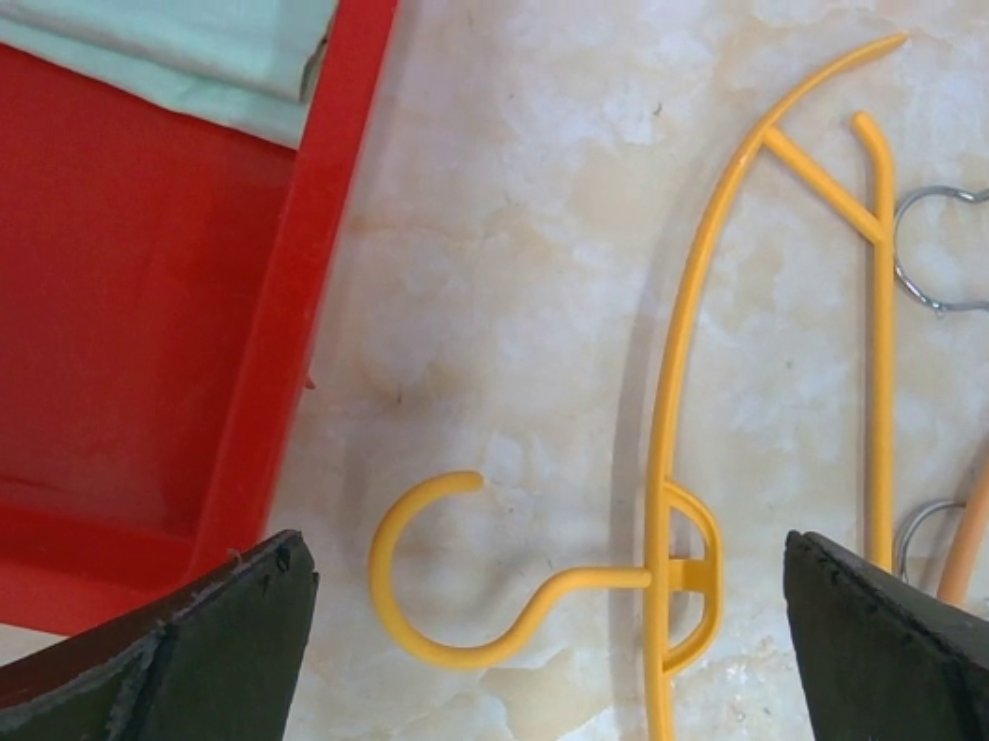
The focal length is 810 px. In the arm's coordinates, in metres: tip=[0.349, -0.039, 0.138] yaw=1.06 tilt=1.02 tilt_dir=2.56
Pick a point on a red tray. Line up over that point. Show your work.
Red tray: pixel (34, 251)
Going straight down, the gripper lands at: (505, 561)
Gap right in the picture: about -0.151 m
Gap up in the picture: about 0.097 m
Picture right, in the arm's axes = (cos(yaw), sin(yaw)) = (cos(1.06), sin(1.06)) = (0.489, 0.872)
Picture up, in the arm's axes = (-sin(yaw), cos(yaw)) = (-0.872, 0.489)
Move = gap right * picture right + gap up * picture up = -0.151 * (0.489, 0.872) + 0.097 * (-0.872, 0.489) = (-0.158, -0.084) m
New position = tip + move = (0.349, -0.039) + (-0.158, -0.084) = (0.191, -0.123) m
Distance to move = sqrt((-0.158)^2 + (-0.084)^2) = 0.179 m
Lined up to begin with (within 0.02 m)? 0.179 >= 0.02, so no
